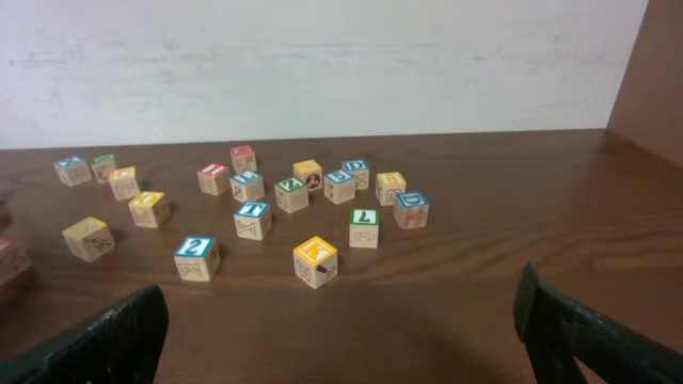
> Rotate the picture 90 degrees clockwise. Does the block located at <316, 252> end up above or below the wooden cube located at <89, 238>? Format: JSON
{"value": "below"}
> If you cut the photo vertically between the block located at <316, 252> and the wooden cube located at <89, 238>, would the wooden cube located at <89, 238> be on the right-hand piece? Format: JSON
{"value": "no"}
